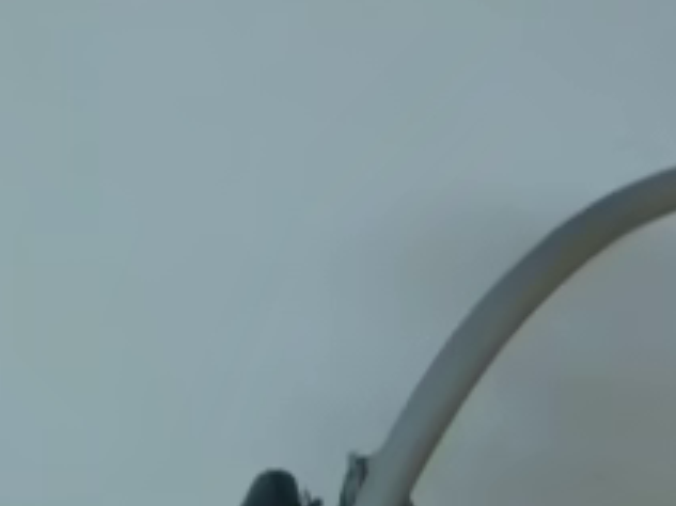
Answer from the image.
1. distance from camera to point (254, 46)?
28.8 cm
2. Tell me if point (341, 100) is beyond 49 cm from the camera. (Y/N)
N
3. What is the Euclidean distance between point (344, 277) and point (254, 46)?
8.8 cm
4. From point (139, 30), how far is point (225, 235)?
7.2 cm
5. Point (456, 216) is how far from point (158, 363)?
10.8 cm
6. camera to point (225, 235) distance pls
31.9 cm
